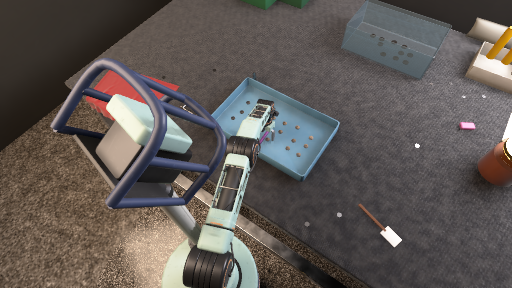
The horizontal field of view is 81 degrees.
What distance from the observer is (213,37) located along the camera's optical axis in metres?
2.061

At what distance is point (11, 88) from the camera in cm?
239.6

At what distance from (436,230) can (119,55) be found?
6.823ft

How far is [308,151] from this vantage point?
5.095ft

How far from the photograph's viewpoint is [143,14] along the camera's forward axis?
308.5 cm

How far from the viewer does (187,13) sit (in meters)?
2.213

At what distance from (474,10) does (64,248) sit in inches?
138.27

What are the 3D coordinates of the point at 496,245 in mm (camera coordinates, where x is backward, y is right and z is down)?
(-1282, 1024, 432)

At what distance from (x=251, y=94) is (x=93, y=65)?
4.239 ft

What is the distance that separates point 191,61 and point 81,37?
139.8 centimetres

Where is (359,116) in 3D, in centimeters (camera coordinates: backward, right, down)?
(-166.2, 57.2, -15.2)

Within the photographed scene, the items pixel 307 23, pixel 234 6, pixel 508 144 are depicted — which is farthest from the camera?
pixel 234 6

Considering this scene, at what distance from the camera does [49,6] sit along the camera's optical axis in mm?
2340

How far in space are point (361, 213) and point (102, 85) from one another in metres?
1.664

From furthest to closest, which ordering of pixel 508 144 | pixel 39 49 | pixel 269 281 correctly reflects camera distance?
pixel 39 49 > pixel 269 281 > pixel 508 144

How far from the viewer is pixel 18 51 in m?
2.312

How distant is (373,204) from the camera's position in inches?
55.10

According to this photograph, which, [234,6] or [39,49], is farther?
[39,49]

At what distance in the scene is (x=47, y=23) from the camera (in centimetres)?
238.6

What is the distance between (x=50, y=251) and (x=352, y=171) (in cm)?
209.8

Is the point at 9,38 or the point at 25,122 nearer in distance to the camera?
the point at 9,38

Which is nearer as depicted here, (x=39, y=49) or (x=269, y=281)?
(x=269, y=281)

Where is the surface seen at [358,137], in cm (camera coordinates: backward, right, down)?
(-159.2, 54.2, -3.4)
